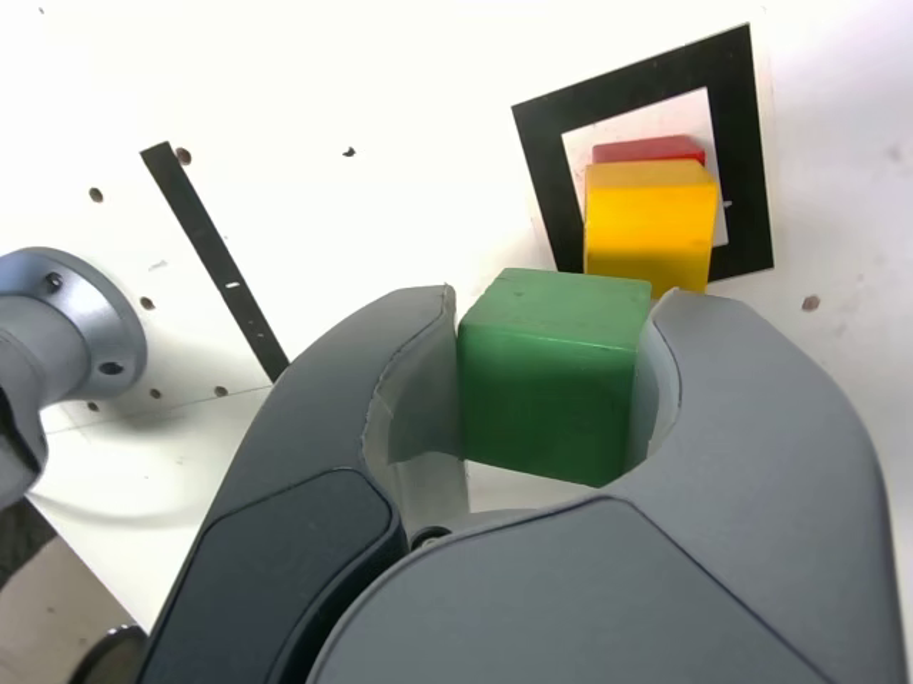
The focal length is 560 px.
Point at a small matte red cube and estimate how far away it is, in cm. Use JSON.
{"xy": [671, 146], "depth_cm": 22.4}
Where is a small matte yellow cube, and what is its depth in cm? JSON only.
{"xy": [651, 210], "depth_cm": 18.0}
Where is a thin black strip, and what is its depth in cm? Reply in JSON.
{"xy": [163, 164], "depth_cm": 29.1}
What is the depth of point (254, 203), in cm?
29.2
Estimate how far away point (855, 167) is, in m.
0.23
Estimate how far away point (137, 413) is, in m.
0.39
